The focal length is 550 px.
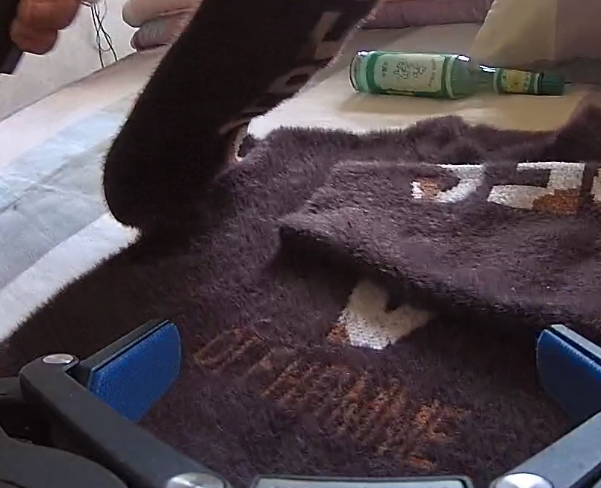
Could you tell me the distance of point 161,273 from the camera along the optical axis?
366mm

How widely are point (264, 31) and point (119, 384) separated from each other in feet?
0.77

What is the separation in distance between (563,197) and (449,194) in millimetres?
74

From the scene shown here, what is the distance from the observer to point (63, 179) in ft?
2.09

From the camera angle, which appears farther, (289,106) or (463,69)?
(289,106)

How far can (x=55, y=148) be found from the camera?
775 mm

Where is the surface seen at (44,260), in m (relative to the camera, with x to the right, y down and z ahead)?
(-0.230, 0.018, 0.463)

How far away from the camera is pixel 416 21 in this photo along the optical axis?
0.86 m

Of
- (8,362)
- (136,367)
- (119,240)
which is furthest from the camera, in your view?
(119,240)

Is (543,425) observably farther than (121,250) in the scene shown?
No

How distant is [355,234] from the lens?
1.051ft

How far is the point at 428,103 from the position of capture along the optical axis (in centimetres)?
55.6

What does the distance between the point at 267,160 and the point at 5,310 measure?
25.9 cm

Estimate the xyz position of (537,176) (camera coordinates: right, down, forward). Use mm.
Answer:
(146, -41, 321)

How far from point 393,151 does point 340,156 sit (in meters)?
0.05

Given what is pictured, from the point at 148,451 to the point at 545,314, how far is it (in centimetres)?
19.4

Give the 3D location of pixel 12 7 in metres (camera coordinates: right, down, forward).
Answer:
(-0.111, -0.085, 0.175)

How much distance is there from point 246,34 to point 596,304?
0.22 metres

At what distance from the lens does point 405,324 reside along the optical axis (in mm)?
271

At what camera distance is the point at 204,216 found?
1.387 feet

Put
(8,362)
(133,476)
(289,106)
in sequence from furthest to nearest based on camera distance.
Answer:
(289,106) → (8,362) → (133,476)

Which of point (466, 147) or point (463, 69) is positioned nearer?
point (466, 147)

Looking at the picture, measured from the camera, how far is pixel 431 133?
1.435 ft
